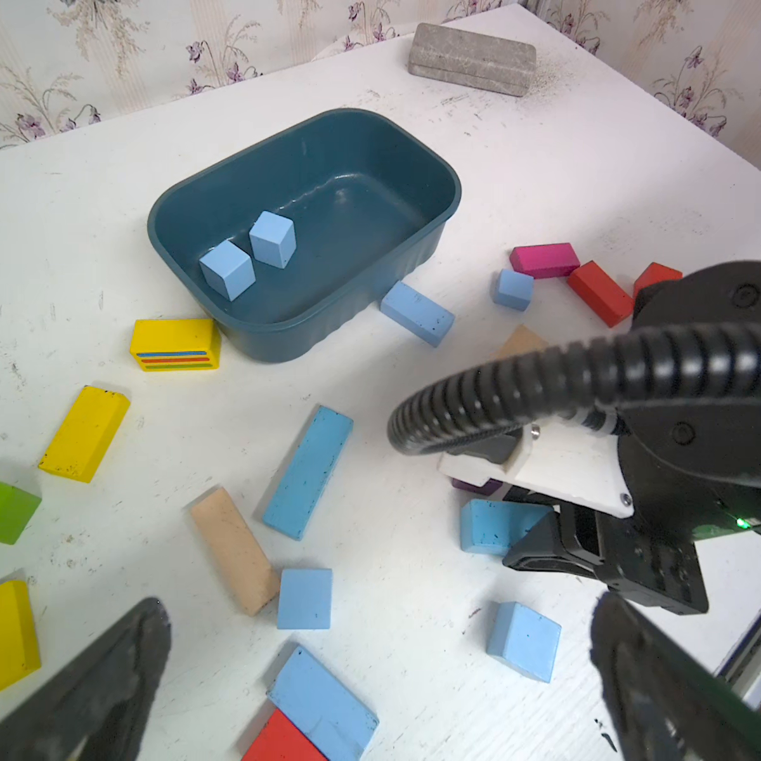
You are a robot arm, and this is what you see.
the long flat brick near column 306, row 470 left/right of gripper: Left
tool tip to the square block near column 304, row 599: 0.175 meters
L/R of the teal bin near column 308, row 141 w.r.t. gripper: Left
TCP to the oblong brick near column 417, row 312 along tool axis: 0.289 meters
the oblong brick near column 417, row 312 left/right from fingers: 0.030 meters to the right
lateral and vertical end effector move to the slab near column 323, row 701: 0.033 meters to the left, then 0.173 meters down
the chunky cube near column 524, row 640 up/down offset (gripper frame): 0.153 meters down
the small cube near column 512, row 288 left-right offset relative to the gripper: 0.119 meters to the right
